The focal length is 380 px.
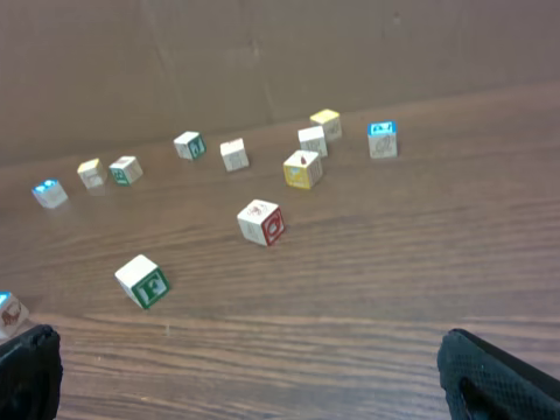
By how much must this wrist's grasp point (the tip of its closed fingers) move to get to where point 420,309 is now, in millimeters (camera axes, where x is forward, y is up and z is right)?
(171, -34, 102)

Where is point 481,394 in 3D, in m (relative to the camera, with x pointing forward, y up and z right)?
(0.082, -0.039, 0.043)

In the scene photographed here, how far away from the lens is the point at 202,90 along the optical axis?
1.913 ft

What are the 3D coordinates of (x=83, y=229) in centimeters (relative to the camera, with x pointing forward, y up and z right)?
(46.5, -2.4, -24.9)

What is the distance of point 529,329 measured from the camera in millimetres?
239

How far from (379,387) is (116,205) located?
40.0 centimetres

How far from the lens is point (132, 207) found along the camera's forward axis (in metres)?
0.48

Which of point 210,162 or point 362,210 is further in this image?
point 210,162

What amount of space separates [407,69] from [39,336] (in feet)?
1.75

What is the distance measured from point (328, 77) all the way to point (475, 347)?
1.652 feet

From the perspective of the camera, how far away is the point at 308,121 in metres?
0.57

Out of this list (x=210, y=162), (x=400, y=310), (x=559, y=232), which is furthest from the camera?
(x=210, y=162)

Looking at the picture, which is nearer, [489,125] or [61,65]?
[489,125]

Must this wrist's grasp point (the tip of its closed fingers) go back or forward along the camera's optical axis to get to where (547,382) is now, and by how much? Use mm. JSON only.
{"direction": "back", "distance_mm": 25}

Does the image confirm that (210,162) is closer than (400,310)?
No

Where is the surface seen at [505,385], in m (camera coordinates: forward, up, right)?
(0.074, -0.034, 0.043)

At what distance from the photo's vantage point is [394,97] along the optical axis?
0.54m

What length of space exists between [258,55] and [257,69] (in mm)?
20

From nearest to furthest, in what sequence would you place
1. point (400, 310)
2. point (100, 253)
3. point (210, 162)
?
point (400, 310) → point (100, 253) → point (210, 162)

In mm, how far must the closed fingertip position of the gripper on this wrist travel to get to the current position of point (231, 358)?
188

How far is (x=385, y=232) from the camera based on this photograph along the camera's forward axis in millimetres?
337

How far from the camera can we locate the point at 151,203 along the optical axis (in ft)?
1.56

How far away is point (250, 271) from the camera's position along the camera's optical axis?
335 millimetres

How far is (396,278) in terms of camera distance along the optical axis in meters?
0.29

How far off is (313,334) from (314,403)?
0.162ft

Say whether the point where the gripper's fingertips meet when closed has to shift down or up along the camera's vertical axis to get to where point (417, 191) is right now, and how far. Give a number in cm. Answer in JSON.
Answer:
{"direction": "up", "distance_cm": 5.2}

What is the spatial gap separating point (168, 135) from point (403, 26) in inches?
15.77
